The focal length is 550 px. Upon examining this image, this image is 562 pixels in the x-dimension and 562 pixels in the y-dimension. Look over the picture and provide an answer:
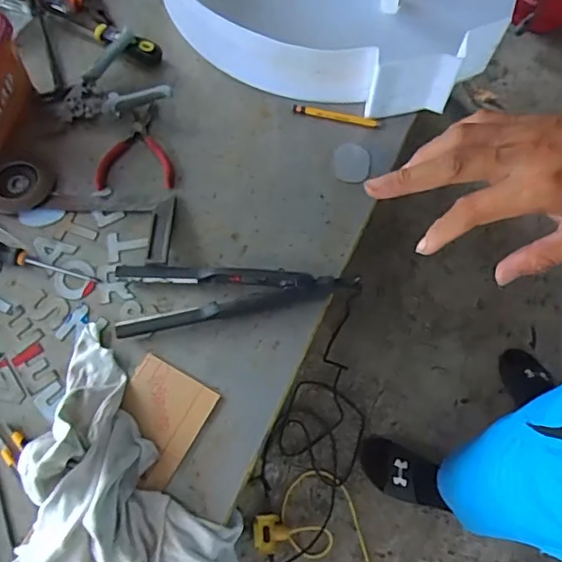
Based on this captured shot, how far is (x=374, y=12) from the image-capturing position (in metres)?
0.96

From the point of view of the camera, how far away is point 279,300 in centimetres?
67.6

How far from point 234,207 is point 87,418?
0.32m

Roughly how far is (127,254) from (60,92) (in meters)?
0.28

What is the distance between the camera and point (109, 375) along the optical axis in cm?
65.3

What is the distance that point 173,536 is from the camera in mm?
579

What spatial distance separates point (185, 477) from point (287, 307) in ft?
0.76

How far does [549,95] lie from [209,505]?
5.777ft

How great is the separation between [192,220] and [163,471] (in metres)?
0.32

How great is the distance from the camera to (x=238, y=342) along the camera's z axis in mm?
676

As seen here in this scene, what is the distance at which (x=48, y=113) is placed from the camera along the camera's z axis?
78.3 centimetres

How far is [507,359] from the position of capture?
1.43m

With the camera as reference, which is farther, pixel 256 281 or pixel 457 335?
pixel 457 335

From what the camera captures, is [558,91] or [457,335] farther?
[558,91]

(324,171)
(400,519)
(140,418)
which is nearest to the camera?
(140,418)

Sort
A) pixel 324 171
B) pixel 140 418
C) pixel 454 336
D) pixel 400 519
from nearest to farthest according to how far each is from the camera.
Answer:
pixel 140 418 → pixel 324 171 → pixel 400 519 → pixel 454 336

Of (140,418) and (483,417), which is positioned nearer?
(140,418)

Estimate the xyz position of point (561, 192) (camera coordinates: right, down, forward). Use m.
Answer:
(0.169, -0.054, 0.330)

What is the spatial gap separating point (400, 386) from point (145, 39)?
1.01m

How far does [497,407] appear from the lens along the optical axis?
141.0cm

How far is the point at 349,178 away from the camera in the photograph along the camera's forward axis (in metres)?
0.75

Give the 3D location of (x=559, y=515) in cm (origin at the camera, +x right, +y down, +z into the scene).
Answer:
(27.7, 23.3, 54.3)

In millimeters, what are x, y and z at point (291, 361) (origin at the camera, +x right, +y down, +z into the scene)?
(13, 97, 663)
